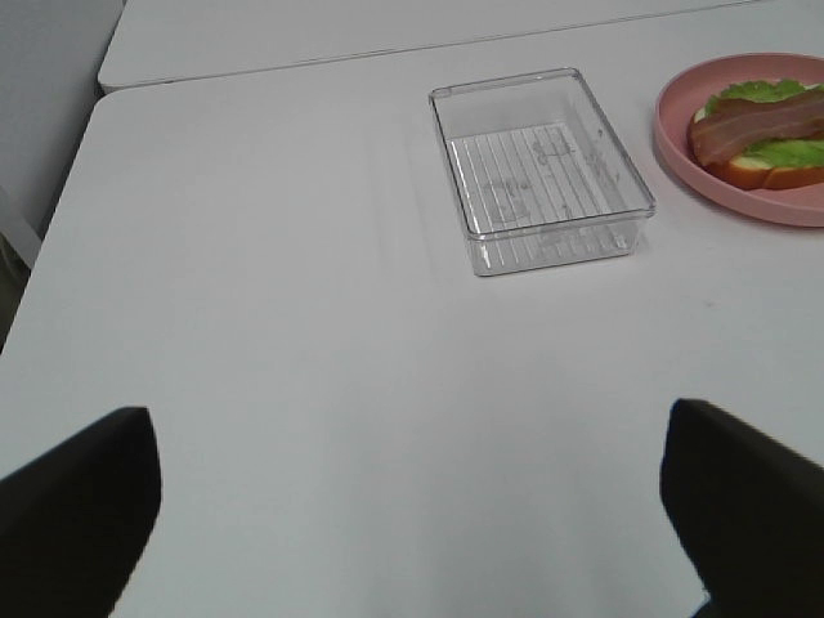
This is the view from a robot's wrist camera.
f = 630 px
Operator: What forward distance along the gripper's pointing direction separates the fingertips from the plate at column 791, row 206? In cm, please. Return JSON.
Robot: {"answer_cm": 34.7}
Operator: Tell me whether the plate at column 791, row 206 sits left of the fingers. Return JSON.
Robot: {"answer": false}
